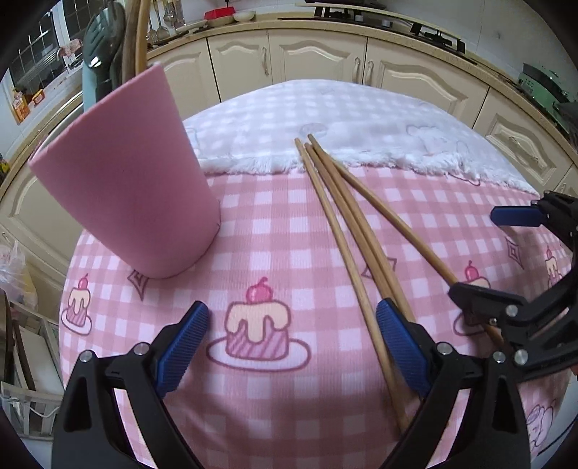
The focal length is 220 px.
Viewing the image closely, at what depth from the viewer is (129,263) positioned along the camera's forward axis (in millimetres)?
111

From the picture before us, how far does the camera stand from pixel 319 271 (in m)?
0.13

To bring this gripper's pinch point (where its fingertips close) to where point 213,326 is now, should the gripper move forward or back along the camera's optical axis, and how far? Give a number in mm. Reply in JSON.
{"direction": "back", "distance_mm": 18}

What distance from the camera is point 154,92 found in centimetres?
6.0

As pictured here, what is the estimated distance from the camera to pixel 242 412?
0.09m

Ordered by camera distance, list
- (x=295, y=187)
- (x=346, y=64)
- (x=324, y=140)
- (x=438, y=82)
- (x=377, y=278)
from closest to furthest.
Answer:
(x=377, y=278)
(x=295, y=187)
(x=324, y=140)
(x=438, y=82)
(x=346, y=64)

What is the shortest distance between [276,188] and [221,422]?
15.6cm

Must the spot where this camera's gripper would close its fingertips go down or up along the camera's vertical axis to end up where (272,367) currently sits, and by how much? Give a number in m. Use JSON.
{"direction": "down", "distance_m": 0.030}

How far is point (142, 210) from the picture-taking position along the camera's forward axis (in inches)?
3.28

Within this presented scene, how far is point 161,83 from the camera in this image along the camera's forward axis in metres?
0.06

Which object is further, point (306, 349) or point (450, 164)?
point (450, 164)

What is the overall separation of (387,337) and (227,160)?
0.565 feet

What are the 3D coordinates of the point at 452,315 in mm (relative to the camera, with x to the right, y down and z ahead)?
(100, 46, 106)

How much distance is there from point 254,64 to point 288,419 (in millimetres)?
1120

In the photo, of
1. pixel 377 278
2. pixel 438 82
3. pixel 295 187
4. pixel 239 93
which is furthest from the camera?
pixel 239 93

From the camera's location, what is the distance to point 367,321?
0.11 m

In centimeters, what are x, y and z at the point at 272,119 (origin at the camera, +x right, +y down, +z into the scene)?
(-2.0, -12.8, 20.9)

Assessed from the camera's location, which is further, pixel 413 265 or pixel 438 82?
pixel 438 82

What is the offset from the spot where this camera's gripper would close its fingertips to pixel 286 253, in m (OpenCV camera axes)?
(-0.003, -0.028, 0.003)

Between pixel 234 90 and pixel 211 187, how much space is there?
110.6 cm

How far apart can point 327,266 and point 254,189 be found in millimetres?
79

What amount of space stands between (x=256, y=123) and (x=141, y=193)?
0.556 ft

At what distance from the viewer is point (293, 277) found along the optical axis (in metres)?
0.13

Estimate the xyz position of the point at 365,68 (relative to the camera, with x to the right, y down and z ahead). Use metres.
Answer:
(0.246, -0.576, 0.540)

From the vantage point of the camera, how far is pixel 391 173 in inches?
6.50

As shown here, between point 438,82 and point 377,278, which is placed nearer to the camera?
point 377,278

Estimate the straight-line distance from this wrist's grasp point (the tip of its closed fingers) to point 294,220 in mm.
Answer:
50
